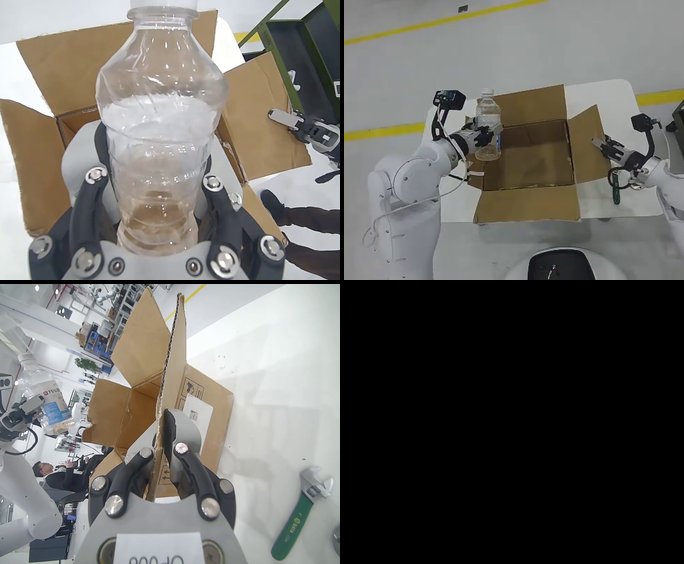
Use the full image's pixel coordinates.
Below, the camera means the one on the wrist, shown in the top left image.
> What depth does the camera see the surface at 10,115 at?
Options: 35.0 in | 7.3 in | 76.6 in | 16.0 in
7.3 in
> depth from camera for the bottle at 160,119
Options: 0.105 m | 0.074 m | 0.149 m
0.074 m
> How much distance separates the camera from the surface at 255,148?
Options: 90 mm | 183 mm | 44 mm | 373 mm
373 mm
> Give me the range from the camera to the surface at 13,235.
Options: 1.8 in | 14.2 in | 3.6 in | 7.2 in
14.2 in
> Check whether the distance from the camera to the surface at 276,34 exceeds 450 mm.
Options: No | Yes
Yes
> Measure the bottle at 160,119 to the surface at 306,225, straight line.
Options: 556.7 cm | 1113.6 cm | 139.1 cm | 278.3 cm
139.1 cm
